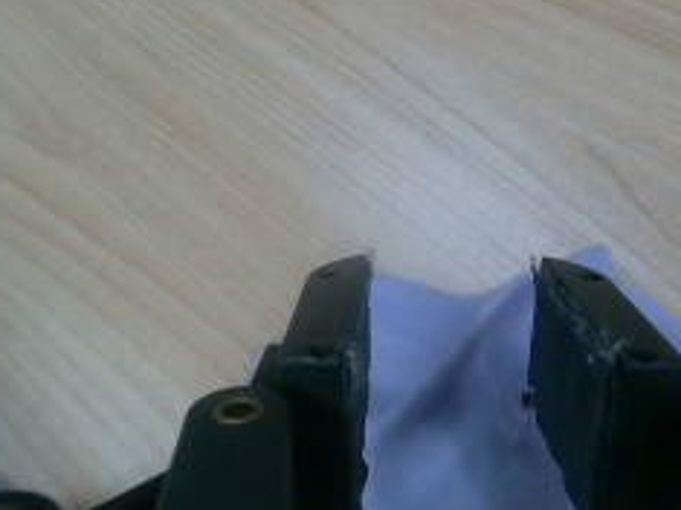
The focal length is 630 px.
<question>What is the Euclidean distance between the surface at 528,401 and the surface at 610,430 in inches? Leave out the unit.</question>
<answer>2.4</answer>
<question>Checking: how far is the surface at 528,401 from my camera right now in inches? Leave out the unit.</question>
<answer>5.2</answer>
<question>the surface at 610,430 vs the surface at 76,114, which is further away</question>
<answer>surface at 76,114</answer>
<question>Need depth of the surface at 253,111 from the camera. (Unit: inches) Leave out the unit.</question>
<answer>7.6</answer>
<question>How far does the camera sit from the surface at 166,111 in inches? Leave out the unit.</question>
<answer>7.9</answer>
